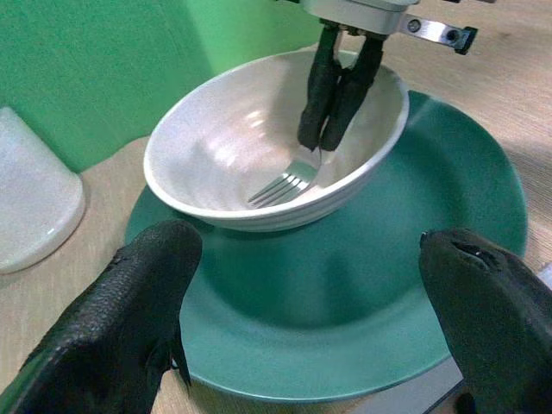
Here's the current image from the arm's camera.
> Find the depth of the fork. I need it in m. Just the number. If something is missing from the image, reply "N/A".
0.236
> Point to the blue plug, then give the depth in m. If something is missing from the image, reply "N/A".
N/A
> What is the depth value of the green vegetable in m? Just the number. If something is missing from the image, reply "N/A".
N/A
